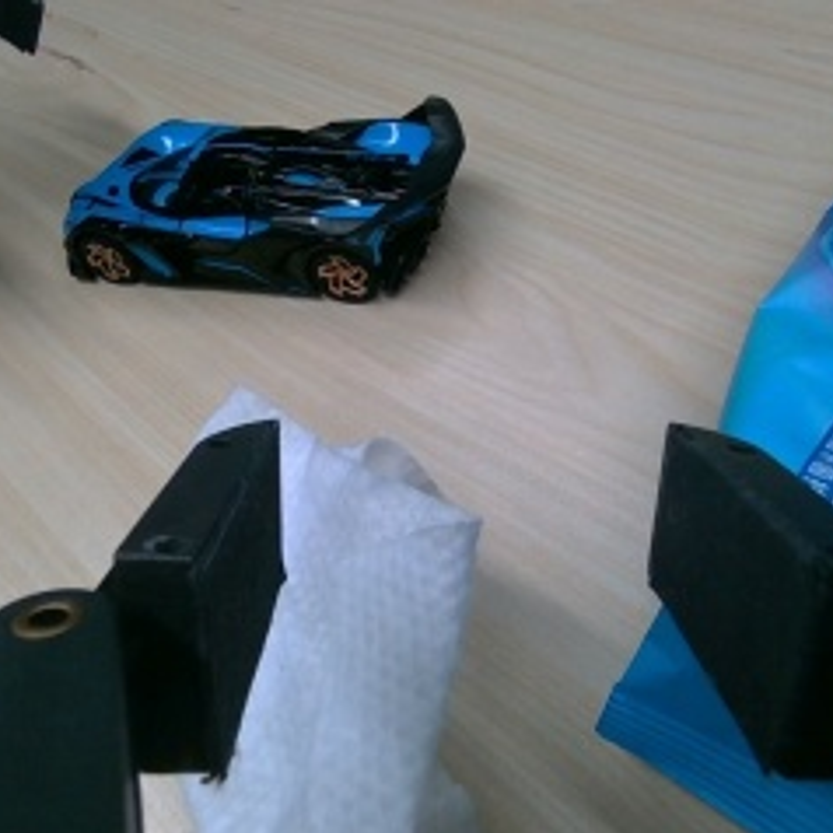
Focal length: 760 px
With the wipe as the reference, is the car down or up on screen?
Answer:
Up.
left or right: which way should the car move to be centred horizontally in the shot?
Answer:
Right.
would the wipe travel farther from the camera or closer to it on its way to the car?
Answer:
Farther.
